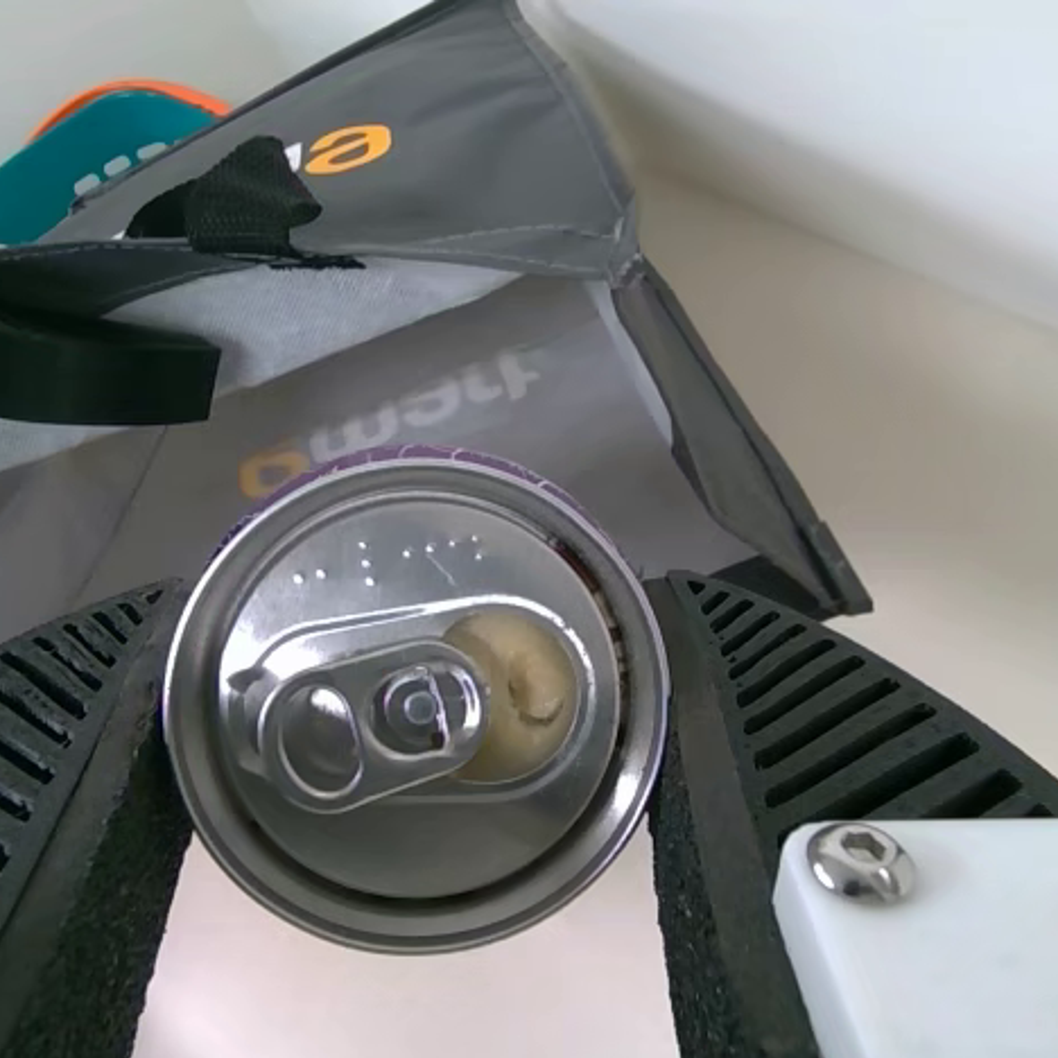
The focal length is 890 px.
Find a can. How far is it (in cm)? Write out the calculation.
Location: (417, 677)
Opposite edges: (231, 877), (600, 533)
Size in the image = √((600 − 231)² + (877 − 533)²) = 504 px
Physical size ≈ 5.4 cm
Distance = focal length × physical size ÷ size in the image = 890 × 5.4 ÷ 504 = 9.5 cm
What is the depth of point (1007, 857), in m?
0.064
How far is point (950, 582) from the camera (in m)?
0.380
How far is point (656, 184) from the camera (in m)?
0.548
